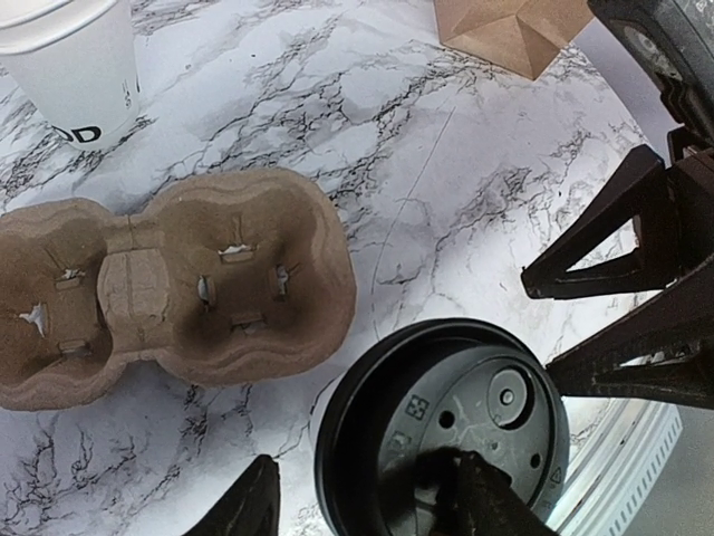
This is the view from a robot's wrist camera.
the spot at pixel (x=150, y=229) or the spot at pixel (x=473, y=126) farther away - The spot at pixel (x=473, y=126).
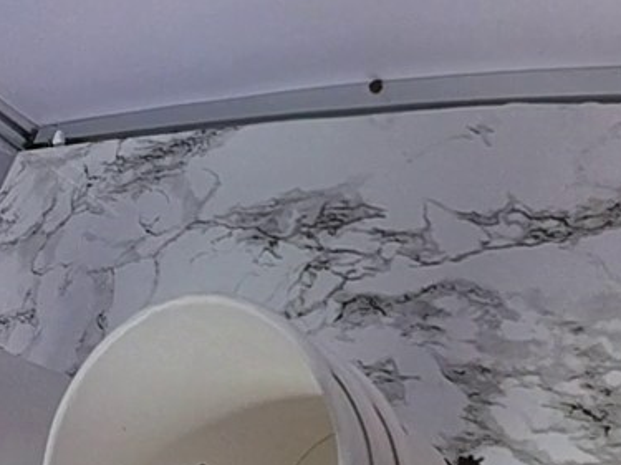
the spot at pixel (x=214, y=144) or the spot at pixel (x=356, y=412) farther away - The spot at pixel (x=214, y=144).
